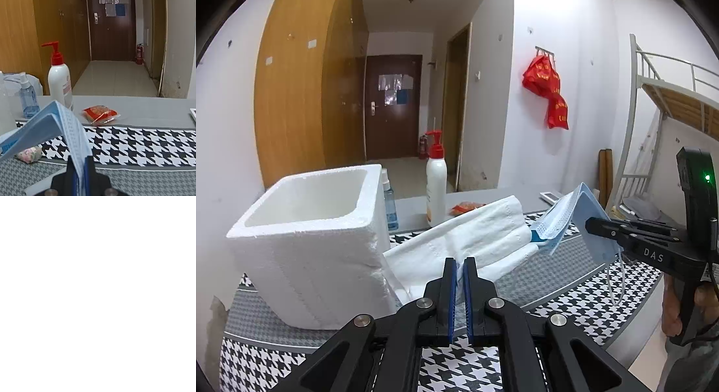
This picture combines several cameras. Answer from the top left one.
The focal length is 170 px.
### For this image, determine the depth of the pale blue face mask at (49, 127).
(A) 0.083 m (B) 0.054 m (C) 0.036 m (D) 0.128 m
(D) 0.128 m

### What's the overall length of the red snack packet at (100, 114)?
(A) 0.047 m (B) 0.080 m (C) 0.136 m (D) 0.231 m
(B) 0.080 m

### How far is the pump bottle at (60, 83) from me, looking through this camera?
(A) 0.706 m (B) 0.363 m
(B) 0.363 m

